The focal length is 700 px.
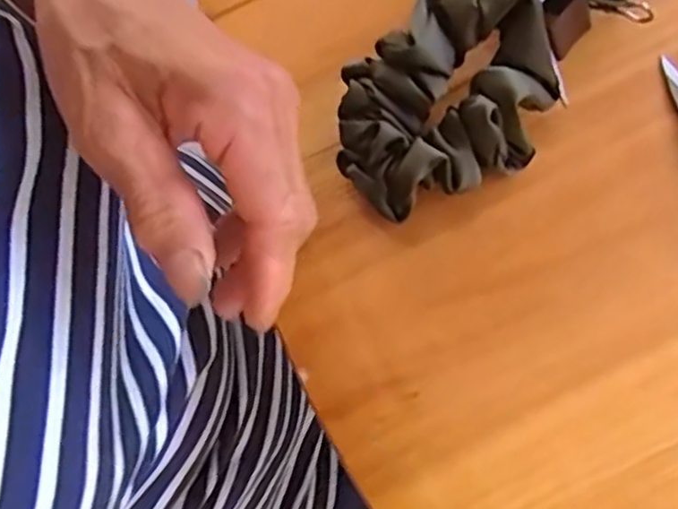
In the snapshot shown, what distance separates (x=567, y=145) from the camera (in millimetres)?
301

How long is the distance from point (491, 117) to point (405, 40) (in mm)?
46

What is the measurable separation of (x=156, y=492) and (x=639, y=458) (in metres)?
0.220

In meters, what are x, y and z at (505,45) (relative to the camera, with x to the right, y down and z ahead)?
(0.068, -0.085, 0.285)

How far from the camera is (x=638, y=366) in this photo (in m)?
0.269

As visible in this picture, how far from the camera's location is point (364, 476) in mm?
272

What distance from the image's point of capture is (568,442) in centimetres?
26.4

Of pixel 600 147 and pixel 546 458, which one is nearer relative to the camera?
pixel 546 458

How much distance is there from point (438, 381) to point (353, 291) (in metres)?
0.053

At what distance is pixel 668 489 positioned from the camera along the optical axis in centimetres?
25.2

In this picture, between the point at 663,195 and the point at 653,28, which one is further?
the point at 653,28

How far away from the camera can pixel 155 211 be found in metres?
0.214

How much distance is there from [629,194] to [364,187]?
11.3cm

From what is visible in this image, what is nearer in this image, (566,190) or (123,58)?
(123,58)

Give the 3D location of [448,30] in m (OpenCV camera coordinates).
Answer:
(0.045, -0.092, 0.291)

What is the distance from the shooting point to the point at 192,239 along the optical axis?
0.703ft

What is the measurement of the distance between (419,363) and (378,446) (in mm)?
38

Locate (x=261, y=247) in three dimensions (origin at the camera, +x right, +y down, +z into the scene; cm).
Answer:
(-2.3, -0.2, 21.6)

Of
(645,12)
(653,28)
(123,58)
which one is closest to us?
(123,58)

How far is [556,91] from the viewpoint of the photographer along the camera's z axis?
0.961 feet

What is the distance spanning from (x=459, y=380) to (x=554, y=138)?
11.6 centimetres

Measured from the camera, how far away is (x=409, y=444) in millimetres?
274

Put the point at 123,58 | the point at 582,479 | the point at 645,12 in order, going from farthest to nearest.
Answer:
the point at 645,12 > the point at 582,479 > the point at 123,58
